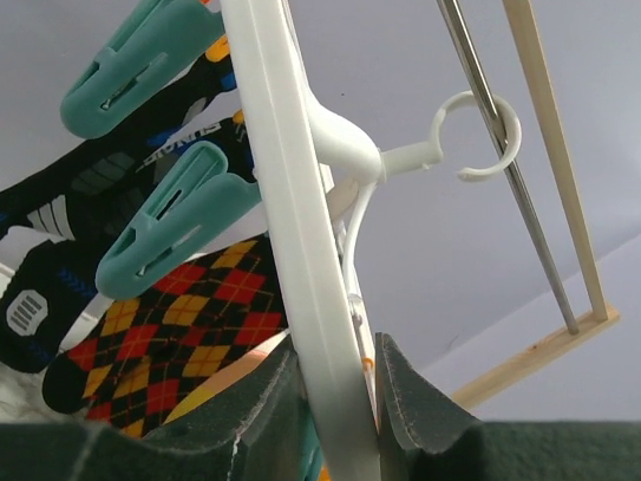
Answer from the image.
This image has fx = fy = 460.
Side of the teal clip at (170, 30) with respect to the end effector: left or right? left
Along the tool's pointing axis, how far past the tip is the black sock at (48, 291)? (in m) 0.196 m
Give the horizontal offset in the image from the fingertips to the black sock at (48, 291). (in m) 0.292 m to the left
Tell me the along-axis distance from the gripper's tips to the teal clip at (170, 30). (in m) 0.113 m
